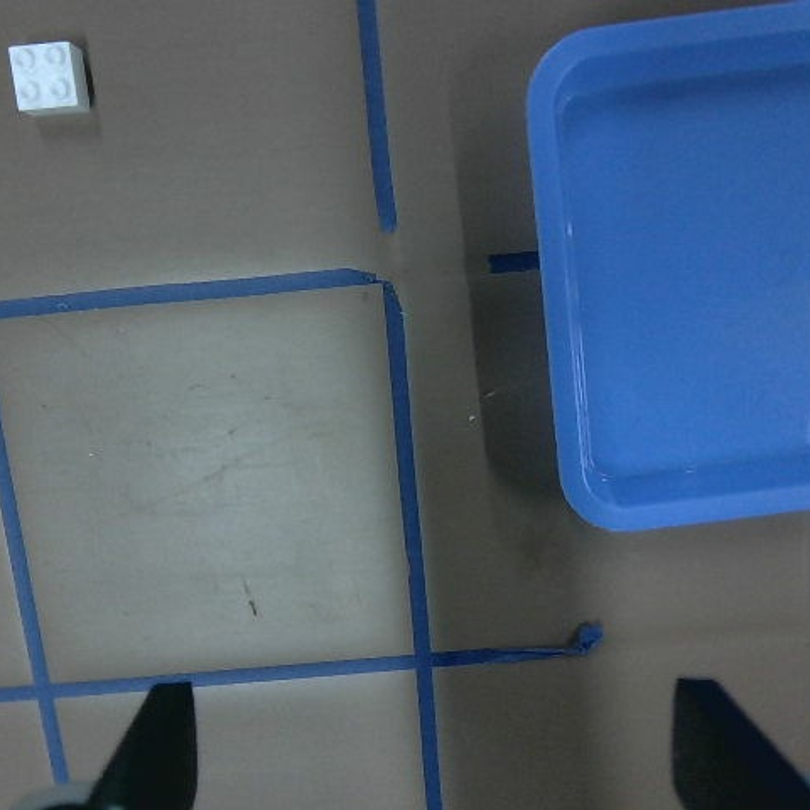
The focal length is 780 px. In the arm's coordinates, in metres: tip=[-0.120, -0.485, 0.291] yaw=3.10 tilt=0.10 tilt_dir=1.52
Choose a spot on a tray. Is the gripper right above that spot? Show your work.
Tray: pixel (723, 156)
Going straight down, the gripper lands at: (399, 400)
Gap right in the picture ≈ 0.177 m
Gap up in the picture ≈ 0.135 m
Picture right, in the arm's axes = (cos(yaw), sin(yaw)) = (cos(3.10), sin(3.10)) = (-0.999, 0.042)
Picture up, in the arm's axes = (-sin(yaw), cos(yaw)) = (-0.042, -0.999)
Move = gap right · picture right + gap up · picture up = 0.177 · (-0.999, 0.042) + 0.135 · (-0.042, -0.999) = (-0.182, -0.127) m
Goal = tip + move = (-0.120, -0.485) + (-0.182, -0.127) = (-0.302, -0.612) m
Distance to move = √((-0.182)² + (-0.127)²) = 0.222 m
Lined up (within 0.02 m)? 0.222 ≥ 0.02, so no
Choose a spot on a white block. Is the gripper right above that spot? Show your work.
White block: pixel (48, 68)
Going straight down, the gripper lands at: (399, 400)
Gap right in the picture ≈ -0.185 m
Gap up in the picture ≈ 0.180 m
Picture right, in the arm's axes = (cos(yaw), sin(yaw)) = (cos(3.10), sin(3.10)) = (-0.999, 0.042)
Picture up, in the arm's axes = (-sin(yaw), cos(yaw)) = (-0.042, -0.999)
Move = gap right · picture right + gap up · picture up = -0.185 · (-0.999, 0.042) + 0.180 · (-0.042, -0.999) = (0.177, -0.188) m
Goal = tip + move = (-0.120, -0.485) + (0.177, -0.188) = (0.057, -0.673) m
Distance to move = √(0.177² + (-0.188)²) = 0.258 m
Lined up (within 0.02 m)? 0.258 ≥ 0.02, so no
